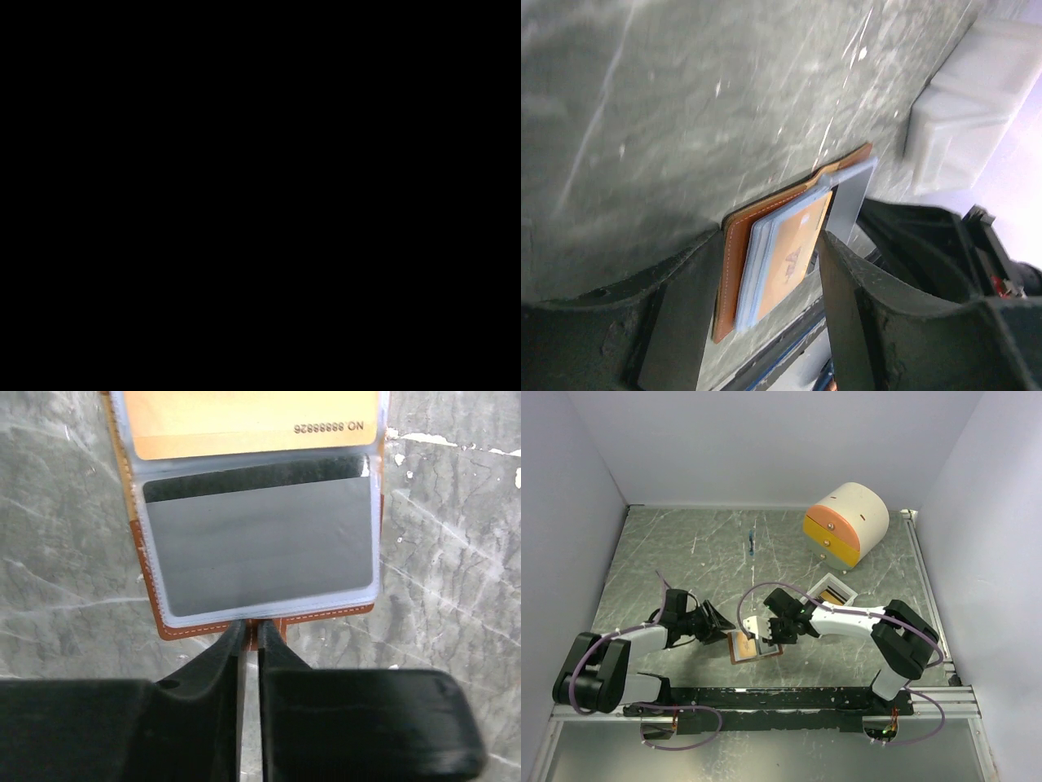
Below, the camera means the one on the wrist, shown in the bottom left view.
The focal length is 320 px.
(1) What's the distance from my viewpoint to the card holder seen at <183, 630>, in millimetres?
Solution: Approximately 135 millimetres
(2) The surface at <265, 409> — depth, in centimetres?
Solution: Approximately 11 centimetres
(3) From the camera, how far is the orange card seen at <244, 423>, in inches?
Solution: Approximately 4 inches
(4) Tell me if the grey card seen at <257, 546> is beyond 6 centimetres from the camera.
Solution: Yes
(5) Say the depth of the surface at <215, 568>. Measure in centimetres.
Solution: Approximately 13 centimetres
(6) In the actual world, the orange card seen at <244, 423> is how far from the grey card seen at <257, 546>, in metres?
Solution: Approximately 0.04 metres
